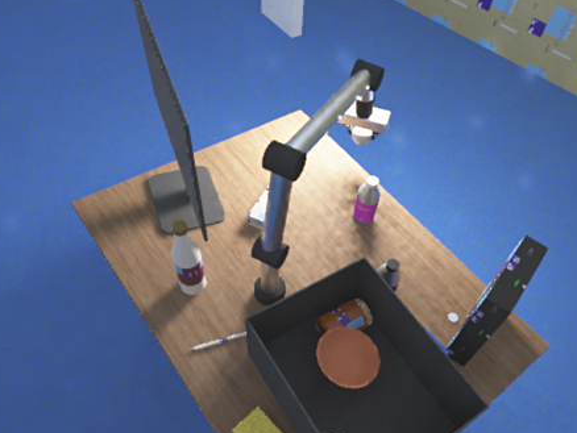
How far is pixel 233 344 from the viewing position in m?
1.083

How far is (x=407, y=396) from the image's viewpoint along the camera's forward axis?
1.009 meters

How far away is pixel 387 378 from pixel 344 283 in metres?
0.237

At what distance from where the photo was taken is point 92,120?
8.379ft

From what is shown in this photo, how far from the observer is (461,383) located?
2.894 ft

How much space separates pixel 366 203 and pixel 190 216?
1.551 ft

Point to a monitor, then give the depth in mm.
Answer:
[171,182], 1377 mm

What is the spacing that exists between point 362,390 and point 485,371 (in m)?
0.301

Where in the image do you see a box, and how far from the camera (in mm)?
[497, 300], 866 mm

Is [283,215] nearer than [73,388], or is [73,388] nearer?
[283,215]

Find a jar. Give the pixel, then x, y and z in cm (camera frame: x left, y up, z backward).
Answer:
(345, 317), at (-13.0, -22.9, -104.7)

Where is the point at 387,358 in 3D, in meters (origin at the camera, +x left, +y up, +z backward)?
(-0.231, -0.332, -1.065)

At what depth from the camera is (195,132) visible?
2.537m

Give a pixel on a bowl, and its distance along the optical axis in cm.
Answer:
(348, 357), 101.6 cm

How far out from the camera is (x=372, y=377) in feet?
3.162

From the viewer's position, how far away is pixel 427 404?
0.998 metres

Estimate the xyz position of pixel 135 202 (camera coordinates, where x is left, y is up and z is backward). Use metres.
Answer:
(0.412, 0.036, -1.339)

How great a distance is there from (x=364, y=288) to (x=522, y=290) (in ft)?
1.170

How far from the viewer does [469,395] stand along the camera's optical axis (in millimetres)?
873
